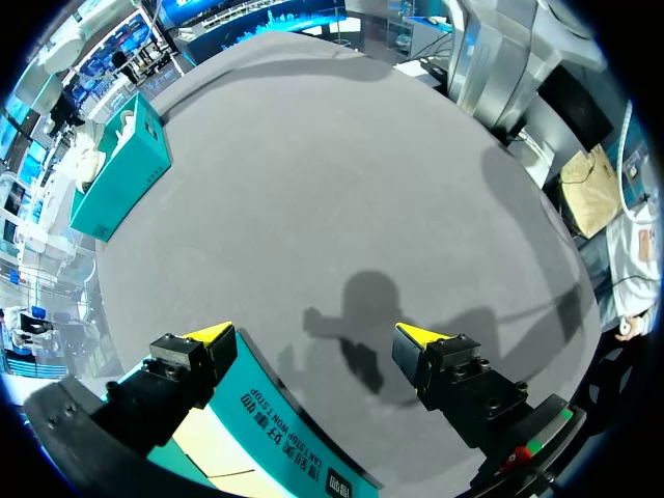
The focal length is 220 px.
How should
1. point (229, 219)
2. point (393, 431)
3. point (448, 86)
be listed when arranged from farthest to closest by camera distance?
1. point (448, 86)
2. point (229, 219)
3. point (393, 431)

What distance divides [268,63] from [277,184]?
0.486 metres

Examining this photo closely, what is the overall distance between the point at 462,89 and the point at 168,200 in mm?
915

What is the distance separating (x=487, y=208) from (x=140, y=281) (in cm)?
66.1

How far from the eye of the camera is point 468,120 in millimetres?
341

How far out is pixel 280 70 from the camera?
45.0cm

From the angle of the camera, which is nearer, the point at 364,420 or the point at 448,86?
the point at 364,420

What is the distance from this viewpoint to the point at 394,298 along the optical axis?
27.4 centimetres

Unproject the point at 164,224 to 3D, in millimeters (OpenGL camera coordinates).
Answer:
(-322, 48, -352)

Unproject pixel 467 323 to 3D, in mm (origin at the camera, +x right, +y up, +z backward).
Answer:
(201, -106, -250)

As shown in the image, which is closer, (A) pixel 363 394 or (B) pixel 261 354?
(A) pixel 363 394

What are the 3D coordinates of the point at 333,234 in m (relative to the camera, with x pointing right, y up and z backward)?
(0.011, 0.019, -0.307)

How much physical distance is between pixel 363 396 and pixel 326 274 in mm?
179

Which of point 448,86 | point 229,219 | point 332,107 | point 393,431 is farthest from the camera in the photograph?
point 448,86

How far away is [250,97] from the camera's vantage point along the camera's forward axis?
42.5cm

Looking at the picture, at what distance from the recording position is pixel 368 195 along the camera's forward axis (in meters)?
0.317

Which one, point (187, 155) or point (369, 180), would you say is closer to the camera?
point (369, 180)

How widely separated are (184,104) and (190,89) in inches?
4.07

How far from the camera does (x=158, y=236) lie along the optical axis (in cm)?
34.7

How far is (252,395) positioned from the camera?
0.647 feet

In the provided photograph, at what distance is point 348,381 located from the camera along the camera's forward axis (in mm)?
251

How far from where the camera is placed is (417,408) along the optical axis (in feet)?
0.743

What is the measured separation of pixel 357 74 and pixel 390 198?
36.5 centimetres
